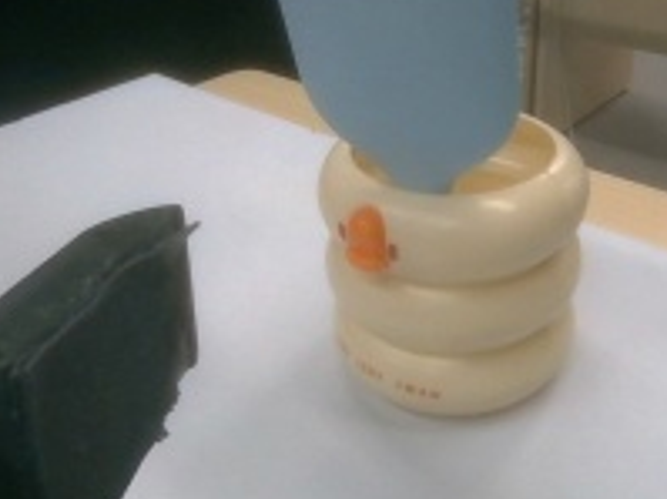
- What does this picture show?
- A cream ringed container with an orange beak-like detail stands on a white surface, with a blue-grey flat piece in front of its opening and a dark, rough-edged block to the left.
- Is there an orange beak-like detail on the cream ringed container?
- Yes, there is an orange beak-like detail on its front.
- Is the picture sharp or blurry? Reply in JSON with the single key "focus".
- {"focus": "blurry"}
- Which one is more distant from the lens: point (584,155) or the cream holder located at (454,276)?
- Point (584,155)
